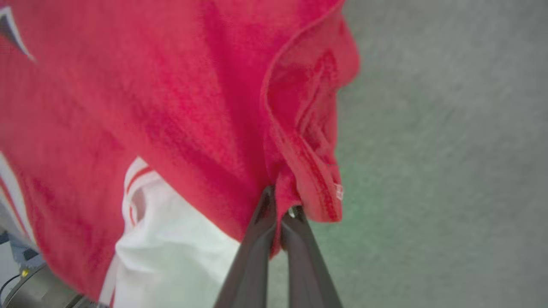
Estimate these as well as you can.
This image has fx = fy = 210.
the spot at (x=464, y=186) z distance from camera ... 12 centimeters
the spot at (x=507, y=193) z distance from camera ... 12 centimeters
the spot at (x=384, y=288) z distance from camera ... 14 centimeters
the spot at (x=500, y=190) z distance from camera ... 12 centimeters
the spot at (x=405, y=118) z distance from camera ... 12 centimeters
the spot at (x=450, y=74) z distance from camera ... 11 centimeters
